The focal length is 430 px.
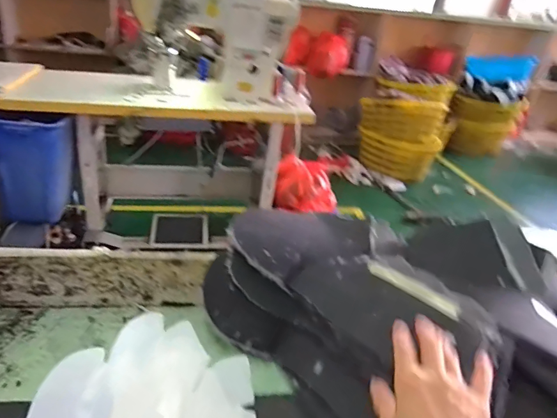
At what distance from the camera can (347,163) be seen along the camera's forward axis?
9.391 ft

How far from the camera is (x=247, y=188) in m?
2.070

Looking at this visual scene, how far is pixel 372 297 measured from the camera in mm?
524

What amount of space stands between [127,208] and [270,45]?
105.9 cm

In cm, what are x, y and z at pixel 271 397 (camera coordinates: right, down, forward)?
(-0.8, 22.5, 51.6)

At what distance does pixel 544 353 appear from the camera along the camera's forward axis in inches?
17.74

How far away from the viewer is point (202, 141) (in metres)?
1.920

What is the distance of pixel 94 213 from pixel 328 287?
1.473 metres

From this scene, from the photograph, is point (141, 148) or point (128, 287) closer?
point (128, 287)

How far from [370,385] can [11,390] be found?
16.66 inches

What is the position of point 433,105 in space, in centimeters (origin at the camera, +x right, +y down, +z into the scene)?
(96.1, -64.6, 267.0)

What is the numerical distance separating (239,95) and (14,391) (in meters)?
1.397

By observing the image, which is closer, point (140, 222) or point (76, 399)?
point (76, 399)

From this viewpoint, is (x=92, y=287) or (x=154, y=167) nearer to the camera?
(x=92, y=287)

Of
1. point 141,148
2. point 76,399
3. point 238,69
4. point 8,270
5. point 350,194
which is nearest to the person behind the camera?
point 76,399

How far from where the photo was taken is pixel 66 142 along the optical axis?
1511mm

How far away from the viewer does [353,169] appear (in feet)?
9.300

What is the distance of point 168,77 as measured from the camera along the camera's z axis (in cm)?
161.9

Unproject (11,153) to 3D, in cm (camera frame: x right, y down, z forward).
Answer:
(-93.3, -19.3, 144.8)

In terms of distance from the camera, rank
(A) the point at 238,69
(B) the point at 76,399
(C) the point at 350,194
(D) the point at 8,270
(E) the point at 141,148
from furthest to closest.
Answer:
(C) the point at 350,194, (E) the point at 141,148, (A) the point at 238,69, (D) the point at 8,270, (B) the point at 76,399

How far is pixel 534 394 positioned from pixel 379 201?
226.9 centimetres

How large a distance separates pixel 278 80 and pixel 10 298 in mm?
1332

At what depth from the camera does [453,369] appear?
0.386m
